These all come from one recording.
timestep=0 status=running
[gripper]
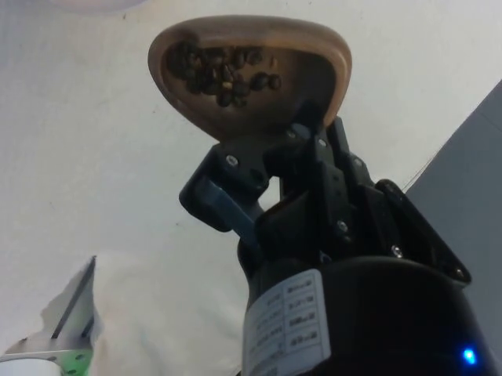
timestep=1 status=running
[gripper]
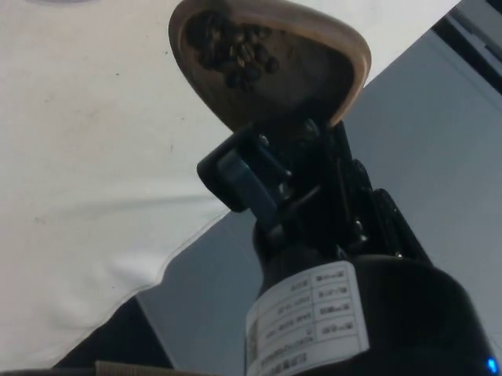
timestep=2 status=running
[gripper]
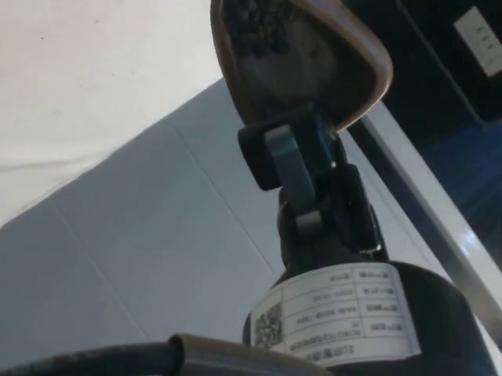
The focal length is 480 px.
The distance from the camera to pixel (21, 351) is 142 centimetres.
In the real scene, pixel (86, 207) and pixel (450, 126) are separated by 189 centimetres, point to point.
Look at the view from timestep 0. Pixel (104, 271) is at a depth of 60 centimetres.
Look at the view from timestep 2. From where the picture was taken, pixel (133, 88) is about 59 centimetres away.
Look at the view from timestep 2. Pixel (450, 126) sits 248 centimetres from the camera.
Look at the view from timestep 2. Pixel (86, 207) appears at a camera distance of 142 centimetres.
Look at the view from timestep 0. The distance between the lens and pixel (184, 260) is 66 centimetres.
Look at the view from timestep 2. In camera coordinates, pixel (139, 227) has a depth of 143 centimetres.
